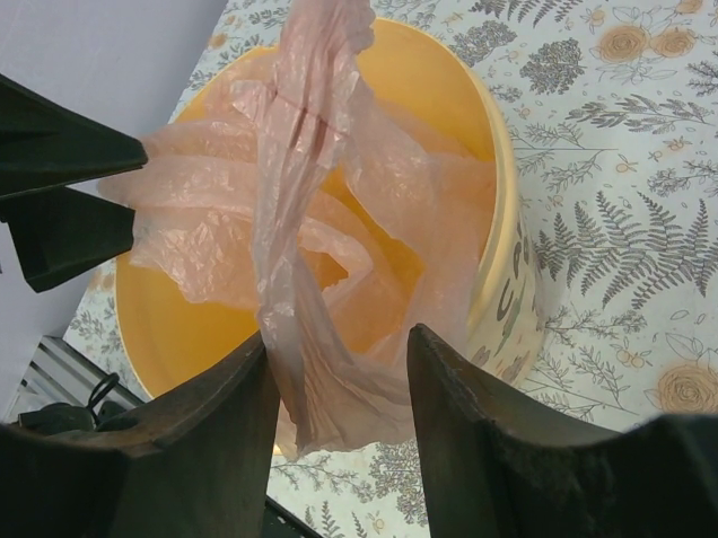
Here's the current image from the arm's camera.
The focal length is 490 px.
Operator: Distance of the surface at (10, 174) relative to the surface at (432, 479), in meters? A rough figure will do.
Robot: 0.20 m.
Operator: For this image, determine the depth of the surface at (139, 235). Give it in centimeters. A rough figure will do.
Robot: 27 cm.
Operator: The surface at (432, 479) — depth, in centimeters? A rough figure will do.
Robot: 11 cm.
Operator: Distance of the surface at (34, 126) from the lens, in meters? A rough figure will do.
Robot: 0.21 m.
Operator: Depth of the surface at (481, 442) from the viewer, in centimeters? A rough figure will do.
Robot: 7 cm.
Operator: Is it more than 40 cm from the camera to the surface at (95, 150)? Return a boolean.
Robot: False
